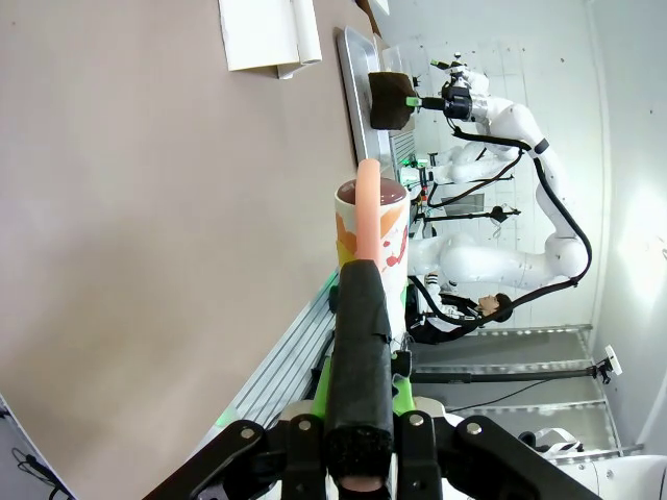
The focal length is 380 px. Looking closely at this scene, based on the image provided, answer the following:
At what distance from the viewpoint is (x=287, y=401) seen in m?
0.738

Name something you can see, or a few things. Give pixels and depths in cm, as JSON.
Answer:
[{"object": "patterned cup", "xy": [386, 223], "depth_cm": 17.9}, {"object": "black-sleeved pink stick", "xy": [360, 345], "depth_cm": 11.5}]

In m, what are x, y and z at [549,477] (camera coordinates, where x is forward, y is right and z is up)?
(0.066, 0.050, -0.051)

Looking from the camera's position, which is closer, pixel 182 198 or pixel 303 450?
pixel 303 450

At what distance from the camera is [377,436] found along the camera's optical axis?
8.5cm

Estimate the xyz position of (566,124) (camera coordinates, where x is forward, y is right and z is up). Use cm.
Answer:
(319.5, 237.9, 134.3)

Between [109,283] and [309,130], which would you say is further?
[309,130]

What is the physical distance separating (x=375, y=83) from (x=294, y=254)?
0.639 metres

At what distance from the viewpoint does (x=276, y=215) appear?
48.5 centimetres

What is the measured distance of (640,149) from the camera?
8.200 feet

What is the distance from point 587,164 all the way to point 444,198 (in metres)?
1.950

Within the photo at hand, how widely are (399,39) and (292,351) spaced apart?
3.735 metres

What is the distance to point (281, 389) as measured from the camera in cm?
72.5

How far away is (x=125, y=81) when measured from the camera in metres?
0.249

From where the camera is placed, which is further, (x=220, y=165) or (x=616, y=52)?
(x=616, y=52)

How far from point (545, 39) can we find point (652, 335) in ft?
9.830

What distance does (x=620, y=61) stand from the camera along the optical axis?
8.157 ft

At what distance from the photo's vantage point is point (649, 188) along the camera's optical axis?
2427 millimetres
